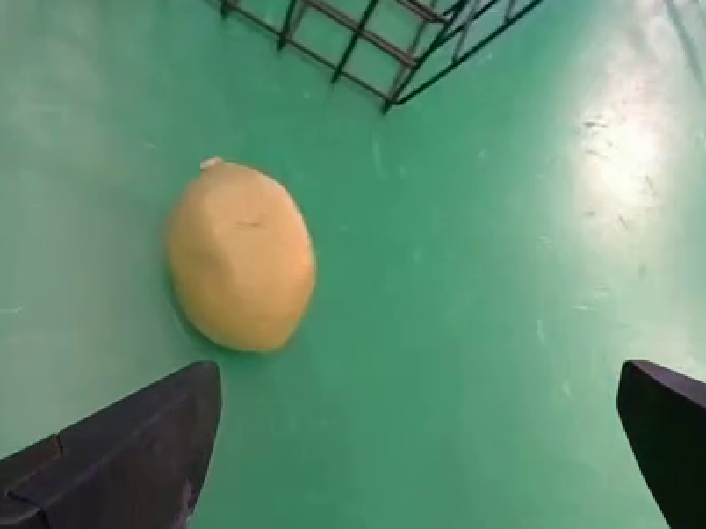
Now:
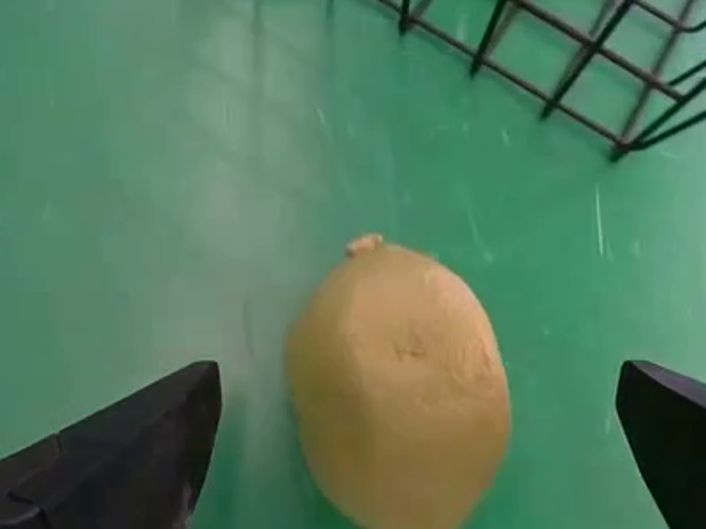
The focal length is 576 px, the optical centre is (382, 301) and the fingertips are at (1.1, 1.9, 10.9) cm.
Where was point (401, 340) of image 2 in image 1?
[241, 217]
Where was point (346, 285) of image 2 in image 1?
[202, 189]
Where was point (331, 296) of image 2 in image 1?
[192, 196]
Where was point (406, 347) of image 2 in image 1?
[245, 221]
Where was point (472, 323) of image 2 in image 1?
[287, 207]
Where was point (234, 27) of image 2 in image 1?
[83, 11]
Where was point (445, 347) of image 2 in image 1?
[270, 220]
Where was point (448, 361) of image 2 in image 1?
[272, 228]
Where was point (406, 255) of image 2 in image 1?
[240, 169]
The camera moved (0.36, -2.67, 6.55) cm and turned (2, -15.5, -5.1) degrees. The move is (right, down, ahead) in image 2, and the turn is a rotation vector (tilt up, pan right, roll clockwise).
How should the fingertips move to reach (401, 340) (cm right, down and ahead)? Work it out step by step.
In image 1: (241, 217)
Lens distortion: small
With the camera's turn undone = (241, 217) rotated by (-2, 15.5, 5.1) degrees = (406, 235)
Shift in y = 235 - 340 = -105 px
Pixels from centre = 235 - 301 = -66 px
Depth = (focal length * move down - pixels from centre * move ahead) / shift = (576 * (-2.67) - (-66) * 6.55) / (-105) = (-1537.92 - (-432.3)) / (-105) = -1105.62 / (-105) = 10.5 cm
Right of the camera = (x - centre x) * depth / focal length = (401 - 382) * 10.5 / 576 = 0.3 cm
Down from the camera = (y - centre y) * depth / focal length = (340 - 301) * 10.5 / 576 = 0.7 cm
From the fingertips = (right, down, depth) - fingertips = (0.3, 0.7, 10.5) - (1.1, 1.9, 10.9) = (-0.8, -1.2, -0.4) cm
Between the fingers? maybe
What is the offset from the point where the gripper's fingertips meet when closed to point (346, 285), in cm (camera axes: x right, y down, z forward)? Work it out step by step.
In image 1: (202, 189)
Lens distortion: small
With the camera's turn undone = (202, 189) rotated by (-2, 15.5, 5.1) degrees = (373, 206)
Shift in y = 206 - 285 = -79 px
Pixels from centre = 206 - 301 = -95 px
Depth = (focal length * move down - pixels from centre * move ahead) / shift = (576 * (-2.67) - (-95) * 6.55) / (-79) = (-1537.92 - (-622.25)) / (-79) = -915.67 / (-79) = 11.6 cm
Right of the camera = (x - centre x) * depth / focal length = (346 - 382) * 11.6 / 576 = -0.7 cm
Down from the camera = (y - centre y) * depth / focal length = (285 - 301) * 11.6 / 576 = -0.3 cm
From the fingertips = (right, down, depth) - fingertips = (-0.7, -0.3, 11.6) - (1.1, 1.9, 10.9) = (-1.8, -2.2, 0.7) cm
Between the fingers? maybe
